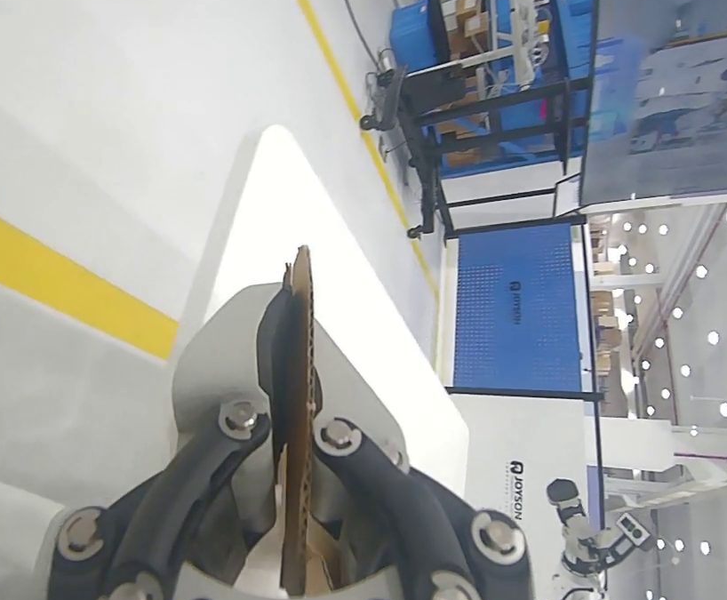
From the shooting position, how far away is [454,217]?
14.005ft

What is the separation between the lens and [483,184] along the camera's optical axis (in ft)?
12.145

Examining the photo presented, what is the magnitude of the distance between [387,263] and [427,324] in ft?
3.628

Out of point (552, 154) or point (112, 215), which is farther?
point (552, 154)

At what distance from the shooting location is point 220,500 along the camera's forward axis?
0.076 meters

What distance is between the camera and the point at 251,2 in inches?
53.04

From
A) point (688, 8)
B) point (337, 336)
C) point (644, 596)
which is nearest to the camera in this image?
point (337, 336)

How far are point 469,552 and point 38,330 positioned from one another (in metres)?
0.817

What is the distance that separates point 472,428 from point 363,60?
9.034ft

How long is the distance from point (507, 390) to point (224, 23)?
3221 millimetres

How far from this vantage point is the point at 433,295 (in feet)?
12.384

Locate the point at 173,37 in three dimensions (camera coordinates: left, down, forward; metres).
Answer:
(0.468, -0.658, 1.013)

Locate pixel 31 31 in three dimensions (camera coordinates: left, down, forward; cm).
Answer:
(58.6, -48.6, 67.0)

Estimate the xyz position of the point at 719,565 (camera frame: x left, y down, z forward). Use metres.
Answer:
(-4.242, 3.136, 5.199)

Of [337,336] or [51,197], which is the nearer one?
[337,336]

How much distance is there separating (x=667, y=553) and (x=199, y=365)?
8096mm

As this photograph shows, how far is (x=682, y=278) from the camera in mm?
5412

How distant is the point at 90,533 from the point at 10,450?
0.763 meters

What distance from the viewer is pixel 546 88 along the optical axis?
2404 mm

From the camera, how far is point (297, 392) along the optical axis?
10.6 centimetres

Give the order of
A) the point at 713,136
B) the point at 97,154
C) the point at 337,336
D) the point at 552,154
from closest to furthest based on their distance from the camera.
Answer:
1. the point at 337,336
2. the point at 97,154
3. the point at 713,136
4. the point at 552,154

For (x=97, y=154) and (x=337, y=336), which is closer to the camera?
(x=337, y=336)

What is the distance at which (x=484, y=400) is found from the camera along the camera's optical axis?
3.620 meters
